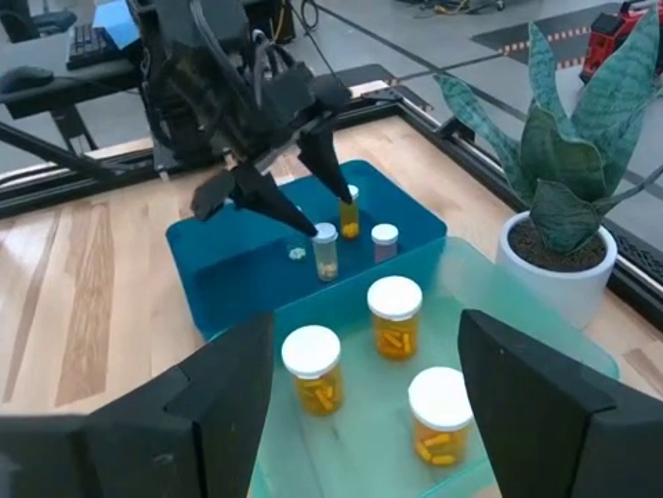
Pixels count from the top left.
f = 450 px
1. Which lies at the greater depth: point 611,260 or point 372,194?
point 372,194
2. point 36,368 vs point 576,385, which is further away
point 36,368
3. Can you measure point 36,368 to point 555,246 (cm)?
51.4 centimeters
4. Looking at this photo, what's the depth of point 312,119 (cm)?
41.6 centimeters
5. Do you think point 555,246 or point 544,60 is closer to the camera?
point 544,60
